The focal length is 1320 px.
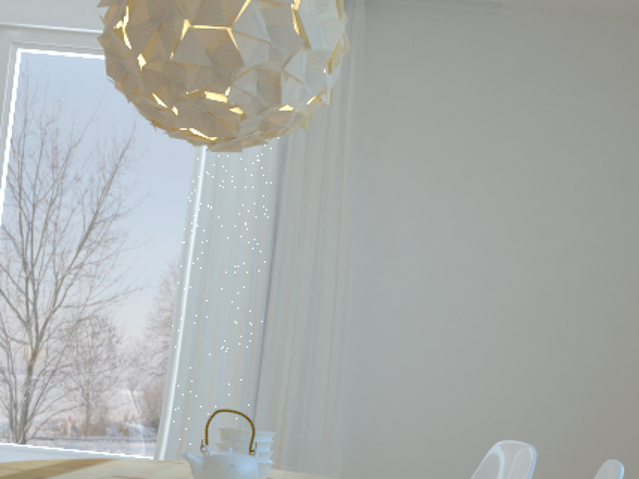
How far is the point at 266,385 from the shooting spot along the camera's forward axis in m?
5.51

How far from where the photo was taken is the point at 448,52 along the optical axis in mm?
5726

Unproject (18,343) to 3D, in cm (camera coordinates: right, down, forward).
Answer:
(-131, 45, 575)

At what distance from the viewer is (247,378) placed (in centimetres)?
548

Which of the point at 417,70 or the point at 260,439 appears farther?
the point at 417,70

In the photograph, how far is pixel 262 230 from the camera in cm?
557

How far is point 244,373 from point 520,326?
3.88 feet

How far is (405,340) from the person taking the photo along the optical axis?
559cm

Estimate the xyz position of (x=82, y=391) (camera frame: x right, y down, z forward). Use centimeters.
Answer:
(-102, 66, 571)

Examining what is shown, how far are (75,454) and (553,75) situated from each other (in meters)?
2.62

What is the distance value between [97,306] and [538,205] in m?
1.95

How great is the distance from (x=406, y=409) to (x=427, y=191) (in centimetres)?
93

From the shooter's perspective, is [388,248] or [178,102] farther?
[388,248]

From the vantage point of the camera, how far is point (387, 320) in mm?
5603

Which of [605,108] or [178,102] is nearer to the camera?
[178,102]

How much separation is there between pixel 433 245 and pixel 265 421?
103 centimetres

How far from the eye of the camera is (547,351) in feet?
18.2

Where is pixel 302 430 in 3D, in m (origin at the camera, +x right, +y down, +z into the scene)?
(-0.07, 0.80, 5.49)

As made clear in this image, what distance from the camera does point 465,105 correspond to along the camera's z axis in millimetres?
5698

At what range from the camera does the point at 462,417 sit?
218 inches

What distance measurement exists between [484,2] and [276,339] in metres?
1.71
